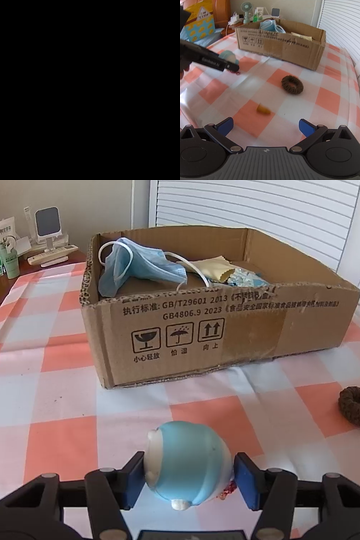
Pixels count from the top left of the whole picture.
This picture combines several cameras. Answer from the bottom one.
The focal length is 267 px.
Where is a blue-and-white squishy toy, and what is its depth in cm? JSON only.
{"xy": [185, 469], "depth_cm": 12.2}
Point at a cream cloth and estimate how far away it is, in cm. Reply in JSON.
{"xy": [212, 267], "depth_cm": 30.9}
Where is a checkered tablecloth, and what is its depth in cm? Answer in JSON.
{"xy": [59, 412], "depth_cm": 18.9}
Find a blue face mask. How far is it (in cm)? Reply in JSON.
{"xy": [137, 262], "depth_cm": 28.0}
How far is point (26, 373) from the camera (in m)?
0.213
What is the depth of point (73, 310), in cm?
28.9
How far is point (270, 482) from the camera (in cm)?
10.2
